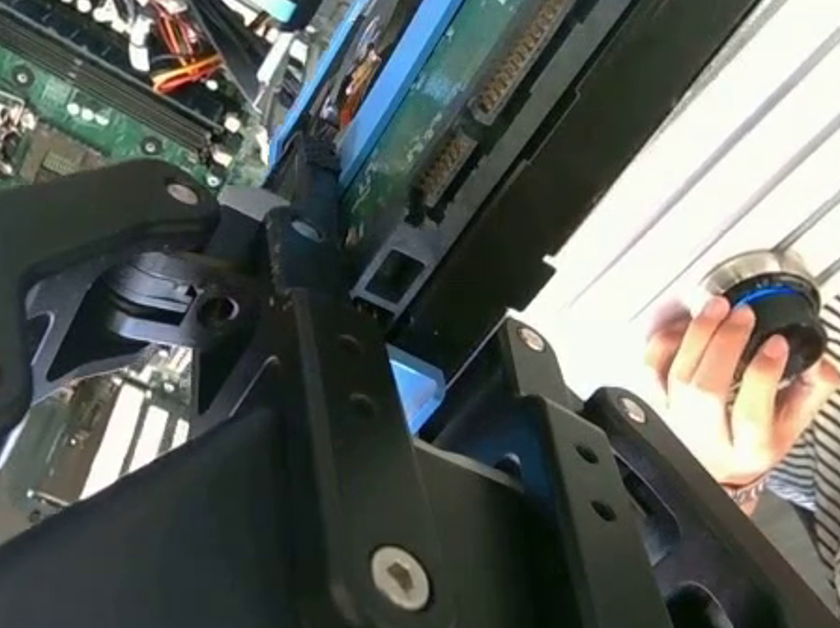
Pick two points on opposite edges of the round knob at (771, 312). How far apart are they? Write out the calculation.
Physical span ≈ 7.6 cm
Opposite edges: (745, 254), (800, 373)
Apparent span = √((800 - 745)² + (373 - 254)²) = 131 px
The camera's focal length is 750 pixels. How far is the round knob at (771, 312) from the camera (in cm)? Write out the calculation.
Depth = focal length · physical span / apparent span = 750 · 7.6 / 131 = 43.5 cm
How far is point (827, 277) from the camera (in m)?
0.462
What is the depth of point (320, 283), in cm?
10.9
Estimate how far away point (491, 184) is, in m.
0.114
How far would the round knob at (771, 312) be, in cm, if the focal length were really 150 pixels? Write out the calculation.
Depth = focal length · physical span / apparent span = 150 · 7.6 / 131 = 8.7 cm
